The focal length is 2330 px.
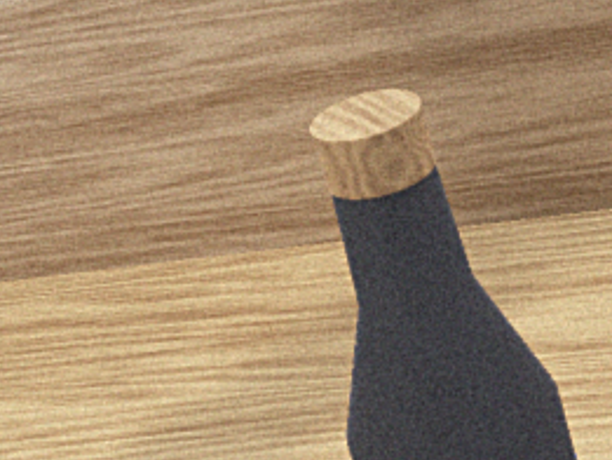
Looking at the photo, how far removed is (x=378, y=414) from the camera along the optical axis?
0.637 metres

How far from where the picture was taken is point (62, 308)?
1.118 m

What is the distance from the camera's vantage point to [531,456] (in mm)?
636

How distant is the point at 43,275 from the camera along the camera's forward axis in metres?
1.156

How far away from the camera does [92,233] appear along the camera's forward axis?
113.7cm

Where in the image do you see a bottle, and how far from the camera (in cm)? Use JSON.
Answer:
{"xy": [460, 437], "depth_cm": 62.9}
